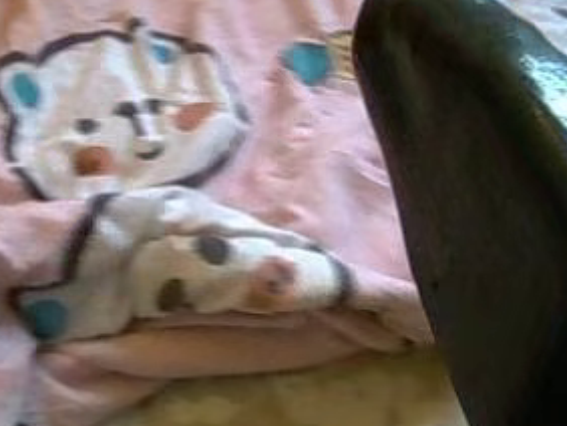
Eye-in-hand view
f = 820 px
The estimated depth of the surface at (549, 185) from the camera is 6 centimeters.
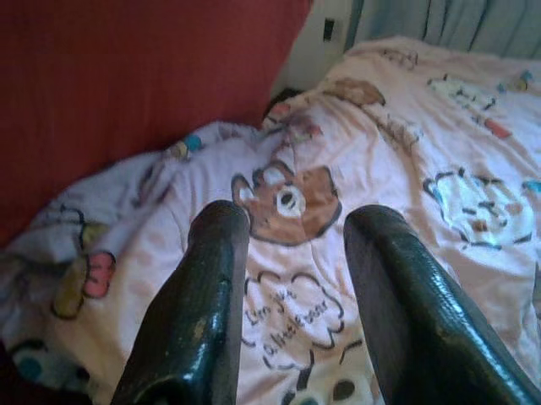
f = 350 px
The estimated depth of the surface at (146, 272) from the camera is 36 centimeters.
